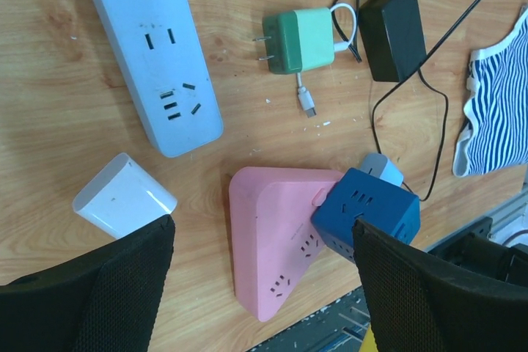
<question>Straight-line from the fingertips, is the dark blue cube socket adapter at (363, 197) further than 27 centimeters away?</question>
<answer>no</answer>
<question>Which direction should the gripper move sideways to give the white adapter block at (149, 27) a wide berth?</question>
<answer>right</answer>
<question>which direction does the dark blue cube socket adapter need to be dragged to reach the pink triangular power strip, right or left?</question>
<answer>left</answer>
